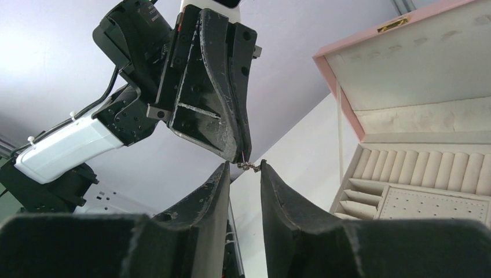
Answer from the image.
### Teleop check — nudging the hand 9 centimetres forward, would it still be short of the box lid seen at (410, 68)?
Yes

### Exercise: find the lateral displacement from the fingertips to the box lid seen at (410, 68). Reply in plain English.
Compared with the fingertips, the box lid seen at (410, 68) sits off to the side by 20.4 centimetres right.

